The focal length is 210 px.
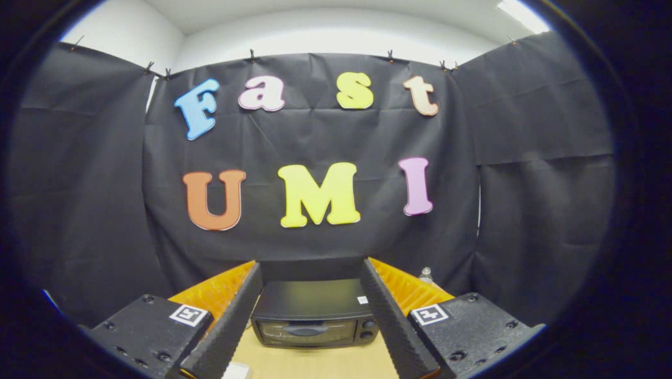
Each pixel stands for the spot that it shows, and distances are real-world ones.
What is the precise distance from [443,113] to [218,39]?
1.64m

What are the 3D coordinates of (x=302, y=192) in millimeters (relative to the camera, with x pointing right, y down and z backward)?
(-141, 16, -870)

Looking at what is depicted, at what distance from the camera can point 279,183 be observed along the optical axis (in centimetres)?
86.0

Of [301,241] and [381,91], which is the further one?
[381,91]

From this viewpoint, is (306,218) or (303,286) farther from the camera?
(306,218)

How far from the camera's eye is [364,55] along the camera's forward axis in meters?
1.00

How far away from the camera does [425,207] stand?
0.93 metres

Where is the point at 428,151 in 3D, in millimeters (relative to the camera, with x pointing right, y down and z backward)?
(482, -214, -967)

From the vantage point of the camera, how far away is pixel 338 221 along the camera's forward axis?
2.863 feet

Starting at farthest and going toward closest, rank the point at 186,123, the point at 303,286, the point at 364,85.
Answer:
the point at 364,85
the point at 186,123
the point at 303,286

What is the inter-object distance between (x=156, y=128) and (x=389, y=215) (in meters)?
1.26

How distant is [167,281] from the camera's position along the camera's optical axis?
0.62 metres

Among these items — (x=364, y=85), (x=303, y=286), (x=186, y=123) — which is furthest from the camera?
(x=364, y=85)

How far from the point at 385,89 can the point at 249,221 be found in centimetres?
105.1

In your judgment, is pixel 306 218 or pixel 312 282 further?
pixel 306 218

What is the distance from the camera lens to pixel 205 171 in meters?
0.78

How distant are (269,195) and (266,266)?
34.9cm

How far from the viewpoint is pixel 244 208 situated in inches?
31.57

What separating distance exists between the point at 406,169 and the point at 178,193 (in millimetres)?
1074

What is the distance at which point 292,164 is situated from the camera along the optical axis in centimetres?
88.0

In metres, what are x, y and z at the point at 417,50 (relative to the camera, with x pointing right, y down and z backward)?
(0.665, -1.179, -1.096)

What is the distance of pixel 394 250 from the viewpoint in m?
0.90

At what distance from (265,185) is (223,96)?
23.23 inches
